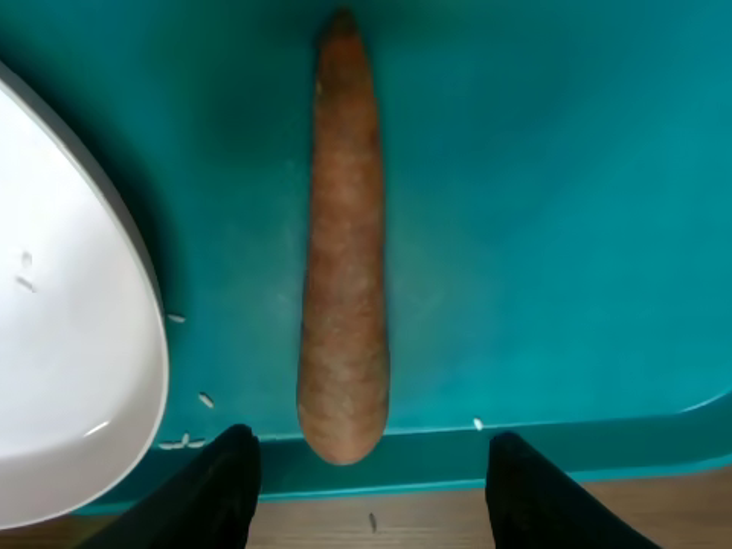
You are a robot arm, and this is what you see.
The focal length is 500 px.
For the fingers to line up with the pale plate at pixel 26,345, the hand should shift 11 centimeters left.
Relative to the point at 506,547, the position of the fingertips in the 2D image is higher.
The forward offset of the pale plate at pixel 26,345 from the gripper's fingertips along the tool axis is 6 centimeters.
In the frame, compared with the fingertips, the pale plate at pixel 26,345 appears higher.
